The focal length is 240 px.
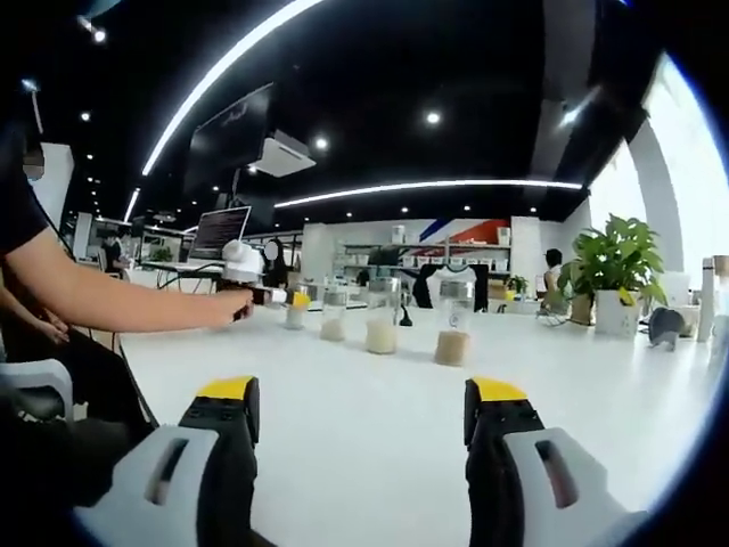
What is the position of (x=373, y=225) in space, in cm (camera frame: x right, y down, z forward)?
(27.7, -120.2, 594.8)

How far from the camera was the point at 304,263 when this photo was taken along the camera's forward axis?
19.283 ft

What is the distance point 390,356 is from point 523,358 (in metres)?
0.23

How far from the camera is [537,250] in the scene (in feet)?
13.10

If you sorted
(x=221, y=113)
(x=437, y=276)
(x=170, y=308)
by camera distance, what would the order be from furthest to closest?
(x=437, y=276)
(x=221, y=113)
(x=170, y=308)

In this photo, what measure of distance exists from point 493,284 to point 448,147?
2118 millimetres

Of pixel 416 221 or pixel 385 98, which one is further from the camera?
pixel 416 221

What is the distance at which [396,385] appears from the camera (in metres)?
0.25

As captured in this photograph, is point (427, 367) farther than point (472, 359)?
No

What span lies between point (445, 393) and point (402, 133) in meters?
3.51

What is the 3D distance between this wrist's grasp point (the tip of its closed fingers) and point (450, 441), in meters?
0.09

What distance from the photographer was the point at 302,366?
11.27 inches

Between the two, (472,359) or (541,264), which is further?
(541,264)

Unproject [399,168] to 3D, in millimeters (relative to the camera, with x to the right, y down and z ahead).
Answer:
(667, -1881, 3991)

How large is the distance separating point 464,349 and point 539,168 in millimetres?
4194

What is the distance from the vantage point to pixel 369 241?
591.1 centimetres

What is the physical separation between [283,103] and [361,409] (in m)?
3.32

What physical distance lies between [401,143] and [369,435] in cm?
375.2

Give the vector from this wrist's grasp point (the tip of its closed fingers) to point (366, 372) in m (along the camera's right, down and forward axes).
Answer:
(-0.006, 0.071, 0.160)

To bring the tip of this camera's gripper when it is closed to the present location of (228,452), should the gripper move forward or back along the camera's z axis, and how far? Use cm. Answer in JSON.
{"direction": "back", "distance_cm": 7.7}

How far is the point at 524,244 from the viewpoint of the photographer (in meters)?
4.15

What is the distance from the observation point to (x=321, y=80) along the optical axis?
79.55 inches

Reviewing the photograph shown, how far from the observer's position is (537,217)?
4093mm

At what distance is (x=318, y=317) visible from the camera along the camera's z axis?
2.249ft

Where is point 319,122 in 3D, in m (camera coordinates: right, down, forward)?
(-0.590, -2.094, 2.840)

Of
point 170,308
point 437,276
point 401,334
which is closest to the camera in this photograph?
point 170,308

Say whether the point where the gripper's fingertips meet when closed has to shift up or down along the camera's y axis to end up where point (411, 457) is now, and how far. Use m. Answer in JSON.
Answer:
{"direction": "down", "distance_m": 0.066}
